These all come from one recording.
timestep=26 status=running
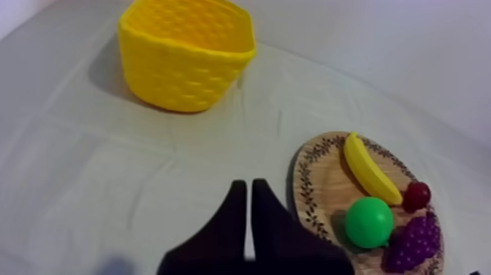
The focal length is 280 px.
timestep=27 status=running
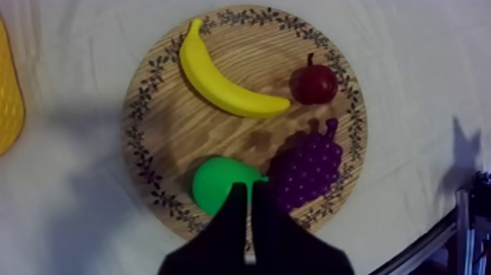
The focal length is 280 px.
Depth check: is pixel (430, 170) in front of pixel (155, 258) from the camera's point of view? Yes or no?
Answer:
no
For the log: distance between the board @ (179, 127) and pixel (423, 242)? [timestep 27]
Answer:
Roughly 48.9 cm.
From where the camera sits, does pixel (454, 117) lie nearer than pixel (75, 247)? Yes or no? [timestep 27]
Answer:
no
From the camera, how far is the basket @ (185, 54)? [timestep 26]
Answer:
The camera is 32.0 cm from the basket @ (185, 54).
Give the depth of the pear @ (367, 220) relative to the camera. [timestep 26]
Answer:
Somewhere near 31.7 cm.
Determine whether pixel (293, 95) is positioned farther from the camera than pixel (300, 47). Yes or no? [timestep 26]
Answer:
no
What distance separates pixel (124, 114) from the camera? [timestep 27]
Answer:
31.7 cm, roughly.
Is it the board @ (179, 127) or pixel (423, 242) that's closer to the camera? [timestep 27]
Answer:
That would be the board @ (179, 127).
